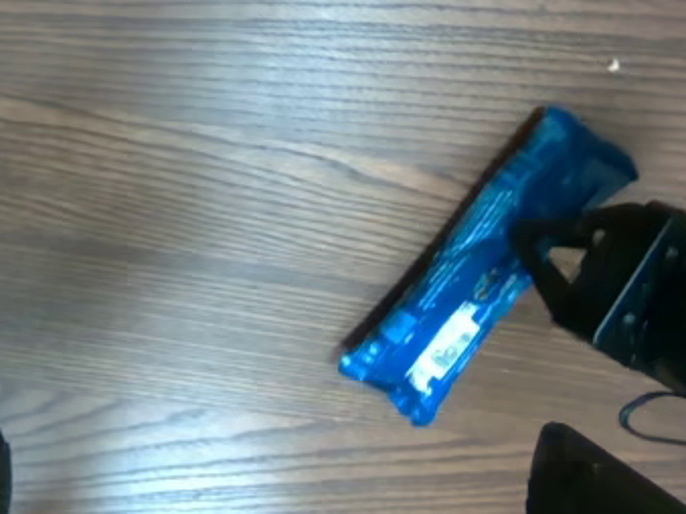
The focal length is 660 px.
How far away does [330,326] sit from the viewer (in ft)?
1.305

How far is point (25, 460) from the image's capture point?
36.9 centimetres

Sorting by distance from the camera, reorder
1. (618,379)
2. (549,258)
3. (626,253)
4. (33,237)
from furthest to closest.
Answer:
1. (618,379)
2. (549,258)
3. (33,237)
4. (626,253)

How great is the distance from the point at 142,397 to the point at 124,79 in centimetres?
18.2

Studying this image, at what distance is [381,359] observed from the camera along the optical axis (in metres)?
0.387

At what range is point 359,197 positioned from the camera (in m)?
0.383

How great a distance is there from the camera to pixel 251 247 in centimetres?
37.4

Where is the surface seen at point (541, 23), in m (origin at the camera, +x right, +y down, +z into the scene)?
(0.113, -0.135, 0.388)

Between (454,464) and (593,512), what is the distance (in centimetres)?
38.3

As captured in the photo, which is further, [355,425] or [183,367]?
[355,425]

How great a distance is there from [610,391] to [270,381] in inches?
8.96

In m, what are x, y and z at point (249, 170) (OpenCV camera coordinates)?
(-0.053, -0.048, 0.363)

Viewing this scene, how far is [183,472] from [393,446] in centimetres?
13.3

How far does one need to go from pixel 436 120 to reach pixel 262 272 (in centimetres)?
13.3

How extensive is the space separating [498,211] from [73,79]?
0.797 feet

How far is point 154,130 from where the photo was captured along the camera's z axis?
0.344 metres

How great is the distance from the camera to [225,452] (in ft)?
1.311

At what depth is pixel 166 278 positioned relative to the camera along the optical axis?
0.365 m

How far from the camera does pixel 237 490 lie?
0.408 m

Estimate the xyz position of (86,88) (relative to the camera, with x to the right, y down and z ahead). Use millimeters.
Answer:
(-136, -89, 330)

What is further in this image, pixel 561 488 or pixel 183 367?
pixel 183 367

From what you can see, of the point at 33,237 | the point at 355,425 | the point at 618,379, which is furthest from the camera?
the point at 618,379

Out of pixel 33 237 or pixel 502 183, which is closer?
pixel 33 237
